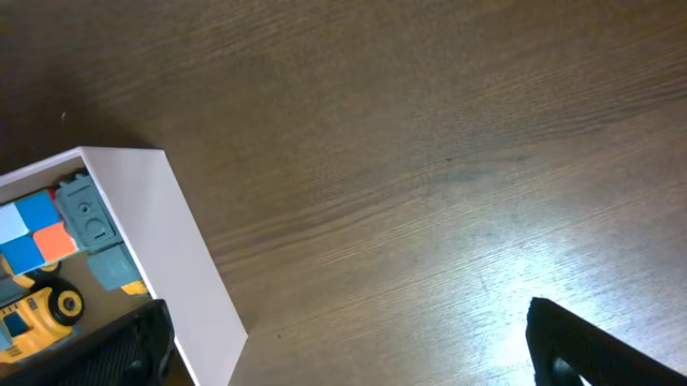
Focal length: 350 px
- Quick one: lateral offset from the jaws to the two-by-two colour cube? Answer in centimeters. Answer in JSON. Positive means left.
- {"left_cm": 22.3}
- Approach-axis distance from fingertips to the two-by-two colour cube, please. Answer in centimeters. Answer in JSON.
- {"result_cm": 14.1}
